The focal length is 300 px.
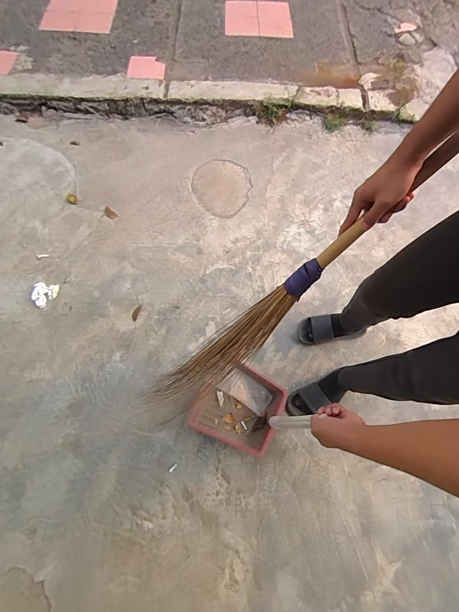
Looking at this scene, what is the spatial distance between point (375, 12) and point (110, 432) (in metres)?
2.73

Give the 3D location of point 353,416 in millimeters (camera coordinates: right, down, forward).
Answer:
(226, 202, 544)

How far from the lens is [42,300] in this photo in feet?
3.90

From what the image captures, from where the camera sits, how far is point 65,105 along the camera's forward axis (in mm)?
1540

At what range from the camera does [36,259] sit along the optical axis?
4.158ft

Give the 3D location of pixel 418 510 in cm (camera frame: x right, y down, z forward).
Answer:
(62.6, 67.6, 98.9)

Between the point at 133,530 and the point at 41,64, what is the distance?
2.25 m

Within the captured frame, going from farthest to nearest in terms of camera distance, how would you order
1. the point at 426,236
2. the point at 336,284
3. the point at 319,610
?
the point at 336,284 > the point at 319,610 > the point at 426,236

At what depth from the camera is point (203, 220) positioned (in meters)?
1.35

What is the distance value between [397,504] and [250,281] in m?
0.93

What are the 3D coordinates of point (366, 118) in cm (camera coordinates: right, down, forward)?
(70.7, -97.0, 154.5)

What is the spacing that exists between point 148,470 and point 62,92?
181.0cm

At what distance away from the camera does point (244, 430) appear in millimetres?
1001

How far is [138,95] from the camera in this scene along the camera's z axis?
5.024 ft

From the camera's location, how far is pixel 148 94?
5.025 ft

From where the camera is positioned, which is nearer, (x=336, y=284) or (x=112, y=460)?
(x=112, y=460)

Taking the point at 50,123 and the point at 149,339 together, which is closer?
the point at 149,339

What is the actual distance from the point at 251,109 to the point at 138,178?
68.6 cm

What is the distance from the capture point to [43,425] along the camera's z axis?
1022mm

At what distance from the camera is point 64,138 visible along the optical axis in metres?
1.53

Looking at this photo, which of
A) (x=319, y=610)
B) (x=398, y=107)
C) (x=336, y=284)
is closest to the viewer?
(x=319, y=610)

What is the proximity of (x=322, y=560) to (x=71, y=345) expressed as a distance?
111.0 cm

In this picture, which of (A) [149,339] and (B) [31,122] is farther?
(B) [31,122]
